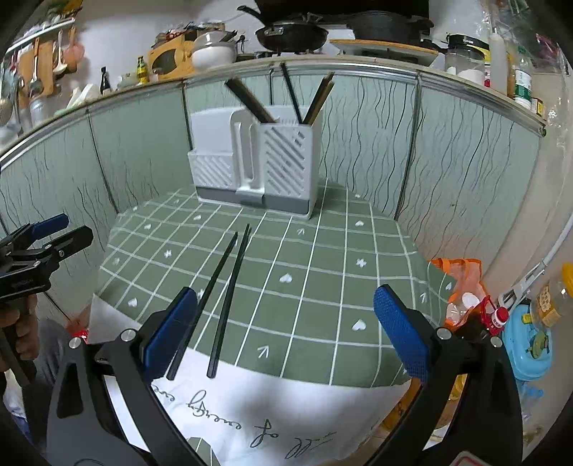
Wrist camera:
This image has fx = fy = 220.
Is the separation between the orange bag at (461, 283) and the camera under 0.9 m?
yes

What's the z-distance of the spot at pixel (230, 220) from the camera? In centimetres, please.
38.6 cm

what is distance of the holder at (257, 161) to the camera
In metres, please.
0.353 m

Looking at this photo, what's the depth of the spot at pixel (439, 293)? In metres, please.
0.284 m

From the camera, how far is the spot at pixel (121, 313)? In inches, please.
8.8 in

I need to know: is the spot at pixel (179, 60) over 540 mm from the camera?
yes

